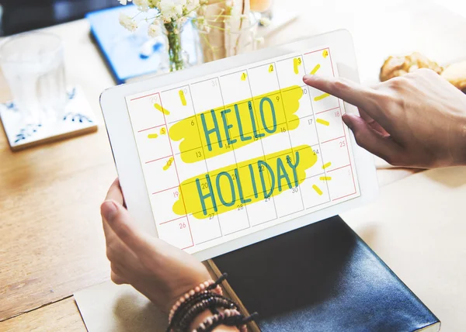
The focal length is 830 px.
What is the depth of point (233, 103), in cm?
69.8
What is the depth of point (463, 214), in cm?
77.4
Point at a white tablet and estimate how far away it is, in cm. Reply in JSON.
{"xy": [240, 146], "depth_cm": 70.1}
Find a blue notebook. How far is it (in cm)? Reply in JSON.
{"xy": [133, 44], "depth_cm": 101.0}
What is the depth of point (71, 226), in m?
0.78
